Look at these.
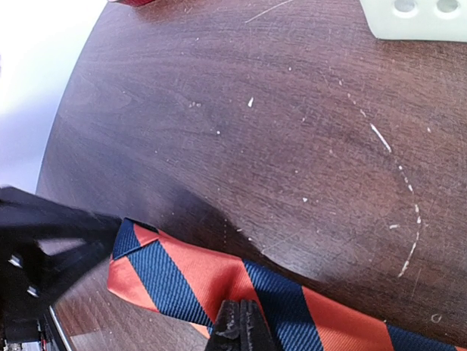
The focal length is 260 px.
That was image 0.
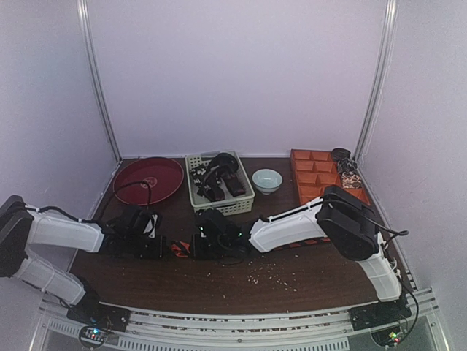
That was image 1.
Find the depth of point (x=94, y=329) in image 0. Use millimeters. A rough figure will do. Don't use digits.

One hundred seventy-one millimetres

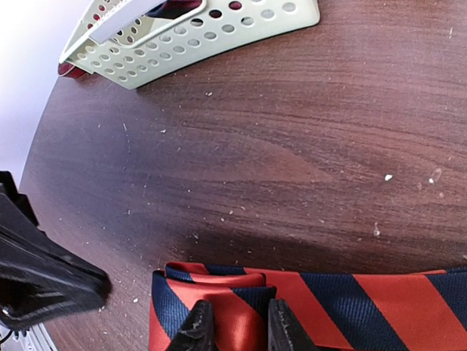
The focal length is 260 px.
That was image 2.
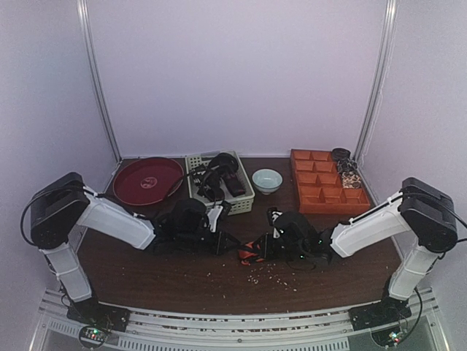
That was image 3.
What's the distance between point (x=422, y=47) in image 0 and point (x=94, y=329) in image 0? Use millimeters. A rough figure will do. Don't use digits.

Two hundred eighty-three millimetres

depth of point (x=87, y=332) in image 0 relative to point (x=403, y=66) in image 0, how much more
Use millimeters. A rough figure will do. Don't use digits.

One hundred millimetres

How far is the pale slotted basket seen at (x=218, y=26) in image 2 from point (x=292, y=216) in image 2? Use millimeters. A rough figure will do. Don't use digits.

One hundred twenty-nine millimetres

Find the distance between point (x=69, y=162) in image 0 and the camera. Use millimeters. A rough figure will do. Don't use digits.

Two hundred forty-seven millimetres

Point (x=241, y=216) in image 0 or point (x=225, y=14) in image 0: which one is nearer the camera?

Point (x=241, y=216) in image 0

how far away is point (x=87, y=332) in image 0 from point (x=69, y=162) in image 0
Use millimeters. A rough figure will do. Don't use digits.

One hundred seventy-eight millimetres

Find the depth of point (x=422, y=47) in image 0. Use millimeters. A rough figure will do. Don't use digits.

Seventy-three millimetres

